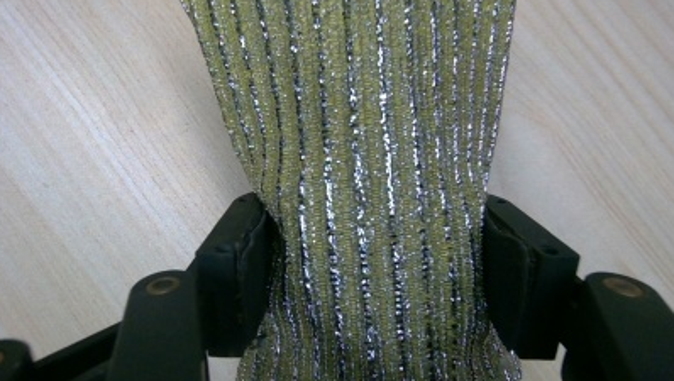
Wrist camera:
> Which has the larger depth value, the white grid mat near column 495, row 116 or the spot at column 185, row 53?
White grid mat not visible.
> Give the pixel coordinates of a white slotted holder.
Not in this picture.
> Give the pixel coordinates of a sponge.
column 375, row 161
